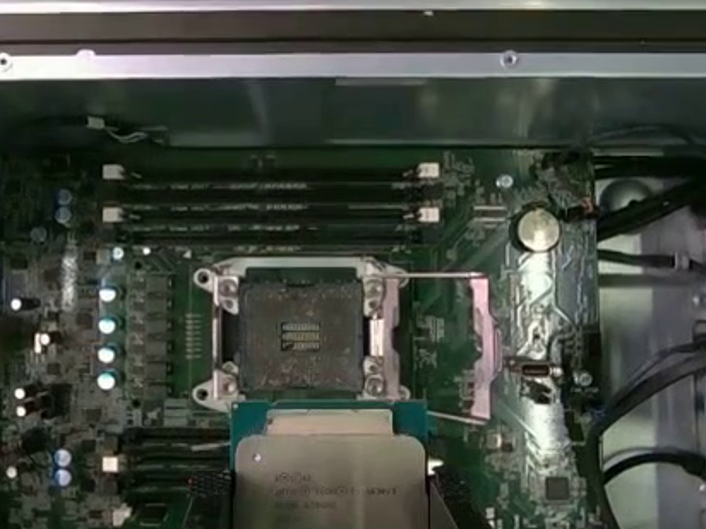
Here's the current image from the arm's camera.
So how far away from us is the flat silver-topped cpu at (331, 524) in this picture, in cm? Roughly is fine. approx. 15cm
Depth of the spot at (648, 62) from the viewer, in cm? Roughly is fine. approx. 19cm
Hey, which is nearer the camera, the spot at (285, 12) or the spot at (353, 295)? the spot at (285, 12)
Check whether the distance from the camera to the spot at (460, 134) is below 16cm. no
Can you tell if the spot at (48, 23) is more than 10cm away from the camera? yes
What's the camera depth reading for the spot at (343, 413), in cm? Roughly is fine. approx. 16cm
